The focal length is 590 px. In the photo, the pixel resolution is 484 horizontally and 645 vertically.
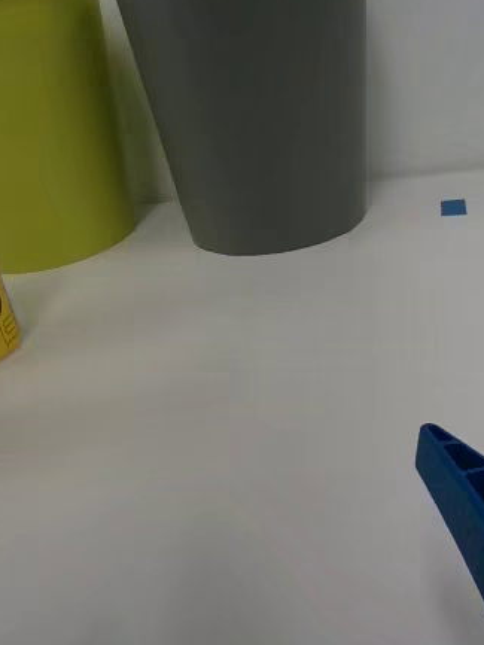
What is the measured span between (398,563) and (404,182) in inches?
17.01

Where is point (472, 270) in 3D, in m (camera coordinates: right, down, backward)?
(0.147, -0.034, -0.382)

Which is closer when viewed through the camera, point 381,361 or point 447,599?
point 447,599

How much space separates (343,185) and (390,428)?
24.5 cm

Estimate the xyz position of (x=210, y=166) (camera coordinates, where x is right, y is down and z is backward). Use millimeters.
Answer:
(-24, -119, -434)

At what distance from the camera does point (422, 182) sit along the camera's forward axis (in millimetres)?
555

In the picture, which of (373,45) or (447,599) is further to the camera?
(373,45)

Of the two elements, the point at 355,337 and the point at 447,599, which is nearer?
the point at 447,599

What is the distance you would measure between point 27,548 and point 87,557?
27 mm

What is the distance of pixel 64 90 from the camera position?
0.46 meters

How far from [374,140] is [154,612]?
493mm

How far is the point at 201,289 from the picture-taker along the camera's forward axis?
425 millimetres

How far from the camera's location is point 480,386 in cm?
27.9

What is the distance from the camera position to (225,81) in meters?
0.39

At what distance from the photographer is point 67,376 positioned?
1.139ft

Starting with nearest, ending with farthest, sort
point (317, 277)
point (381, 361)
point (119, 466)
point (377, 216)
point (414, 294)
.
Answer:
point (119, 466), point (381, 361), point (414, 294), point (317, 277), point (377, 216)

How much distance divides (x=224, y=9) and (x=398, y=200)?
23.8 cm

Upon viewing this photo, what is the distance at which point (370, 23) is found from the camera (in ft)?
1.70

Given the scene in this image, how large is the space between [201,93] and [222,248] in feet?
0.41

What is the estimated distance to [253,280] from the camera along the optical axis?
1.388 ft

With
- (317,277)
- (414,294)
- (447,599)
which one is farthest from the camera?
(317,277)

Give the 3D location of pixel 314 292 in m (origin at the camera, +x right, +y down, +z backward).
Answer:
(0.048, -0.020, -0.391)

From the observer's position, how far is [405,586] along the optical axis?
0.20m
